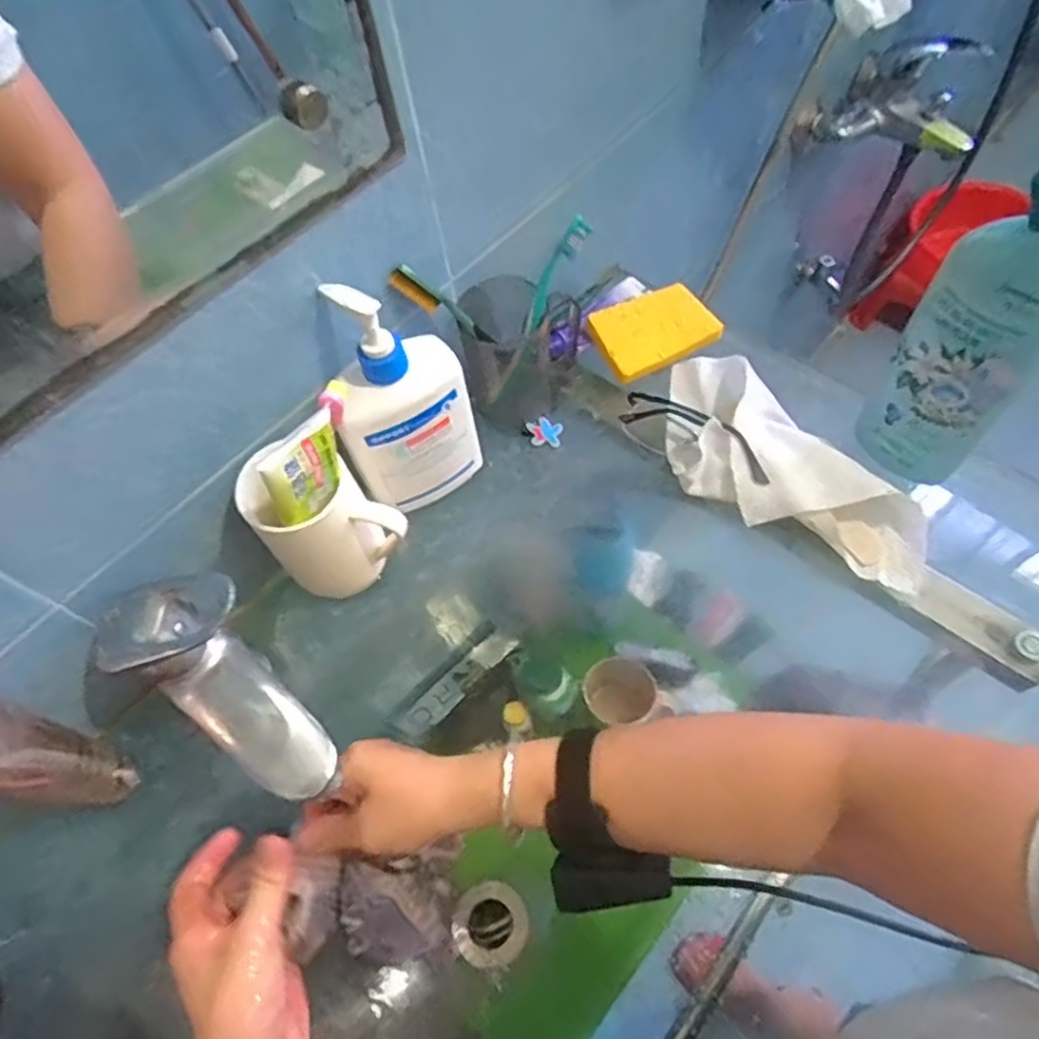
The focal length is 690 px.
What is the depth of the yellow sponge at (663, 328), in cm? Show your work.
Edges: (601, 355), (708, 308)
Physical span ≈ 10.4 cm
Span in pixels = √((708 - 601)² + (355 - 308)²) = 117 px
Distance from the camera = focal length · physical span / span in pixels = 690 · 10.4 / 117 = 61.3 cm
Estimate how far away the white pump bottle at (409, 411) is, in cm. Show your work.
Edges: (336, 283), (430, 505)
Physical span ≈ 16.8 cm
Span in pixels = √((430 - 336)² + (505 - 283)²) = 241 px
Distance from the camera = focal length · physical span / span in pixels = 690 · 16.8 / 241 = 48.1 cm
